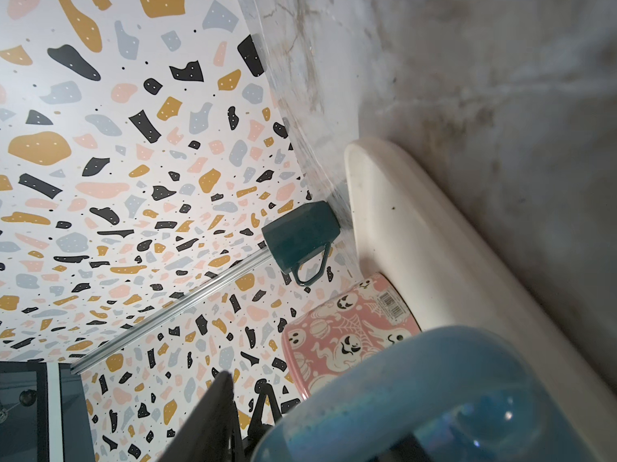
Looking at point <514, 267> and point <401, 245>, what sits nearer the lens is point <514, 267>.
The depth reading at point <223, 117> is 45.4 centimeters.
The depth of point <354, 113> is 14.3 centimeters.
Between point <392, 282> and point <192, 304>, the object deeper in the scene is point <192, 304>.
